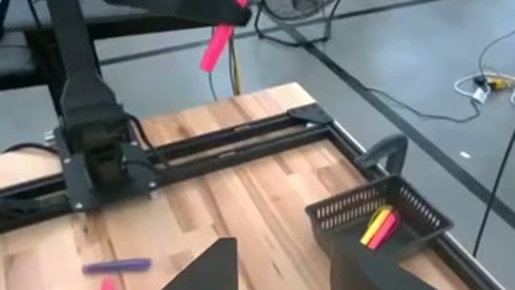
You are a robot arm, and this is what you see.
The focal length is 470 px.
The correct sideways move for the gripper to avoid the pink marker seen at column 224, row 34 is to the right.
best vertical move in the frame to get closer to the pink marker seen at column 224, row 34: up
